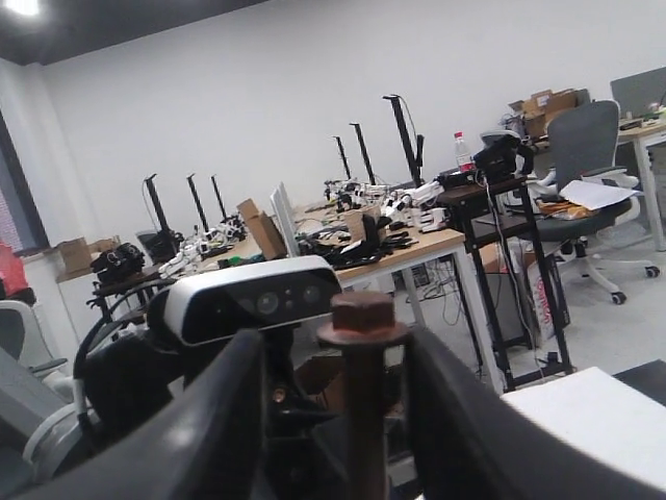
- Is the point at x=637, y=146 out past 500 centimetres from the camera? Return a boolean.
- False
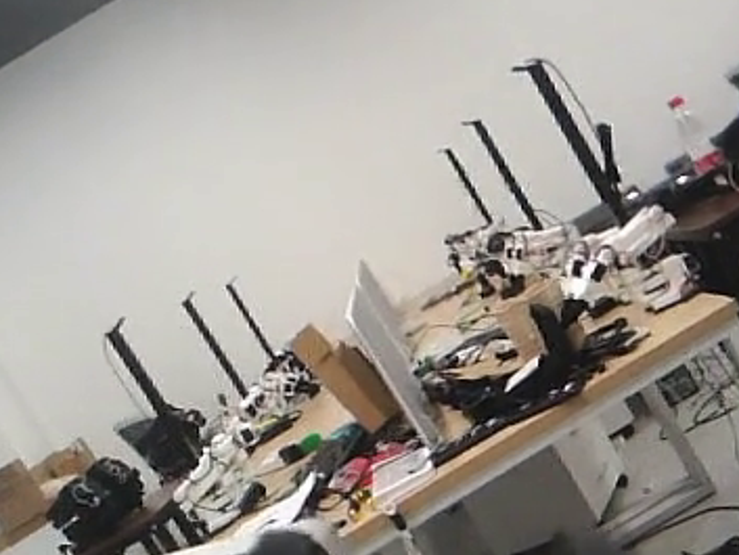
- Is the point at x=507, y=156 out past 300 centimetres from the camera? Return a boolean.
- True
